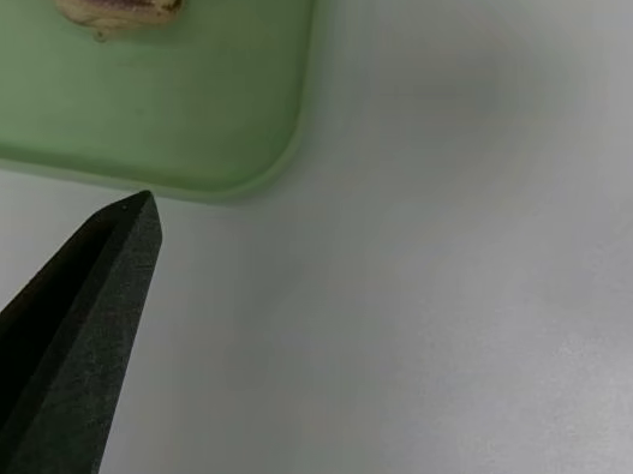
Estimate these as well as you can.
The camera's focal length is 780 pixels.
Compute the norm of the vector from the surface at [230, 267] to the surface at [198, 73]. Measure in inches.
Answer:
2.7 inches
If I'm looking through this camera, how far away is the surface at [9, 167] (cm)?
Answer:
29.2 centimetres
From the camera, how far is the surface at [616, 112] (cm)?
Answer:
25.1 centimetres
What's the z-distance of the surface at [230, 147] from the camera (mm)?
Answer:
275 millimetres
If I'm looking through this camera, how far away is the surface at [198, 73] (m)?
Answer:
0.275 metres
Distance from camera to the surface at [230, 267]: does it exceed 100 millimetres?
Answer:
yep
